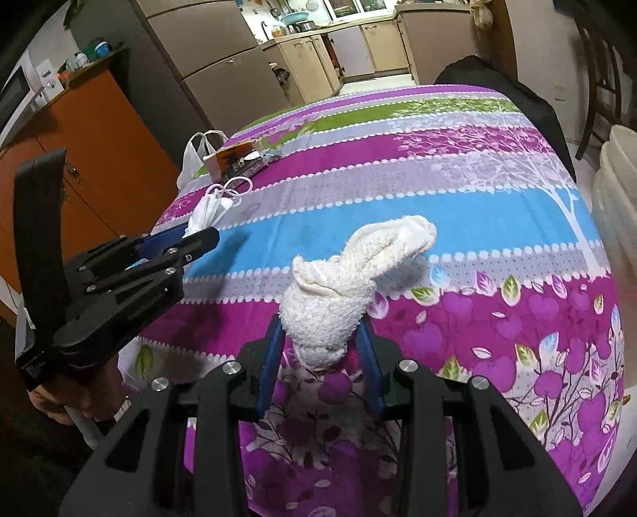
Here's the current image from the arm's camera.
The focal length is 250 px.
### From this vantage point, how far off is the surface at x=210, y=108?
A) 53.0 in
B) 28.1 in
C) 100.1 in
B

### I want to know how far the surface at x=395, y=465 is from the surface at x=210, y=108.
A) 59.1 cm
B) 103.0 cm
B

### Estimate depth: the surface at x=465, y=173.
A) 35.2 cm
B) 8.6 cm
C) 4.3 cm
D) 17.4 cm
D

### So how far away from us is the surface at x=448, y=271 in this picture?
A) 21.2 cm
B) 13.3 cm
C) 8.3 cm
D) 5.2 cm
B

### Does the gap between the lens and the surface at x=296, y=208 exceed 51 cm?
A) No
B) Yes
A

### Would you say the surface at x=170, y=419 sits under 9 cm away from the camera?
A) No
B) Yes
B

